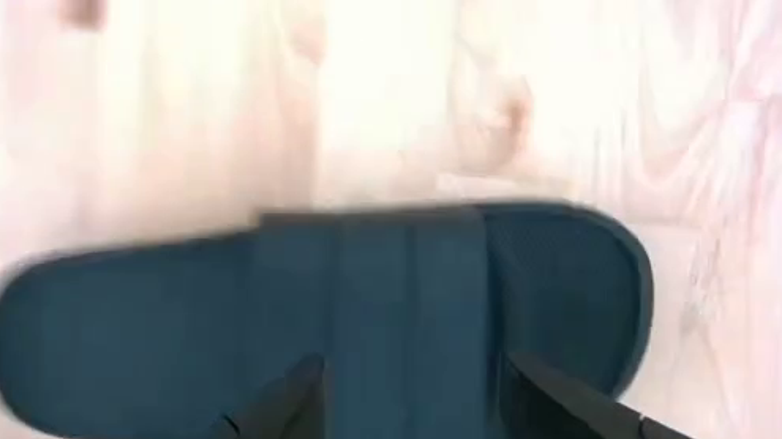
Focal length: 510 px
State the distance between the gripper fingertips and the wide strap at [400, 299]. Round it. 4 centimetres
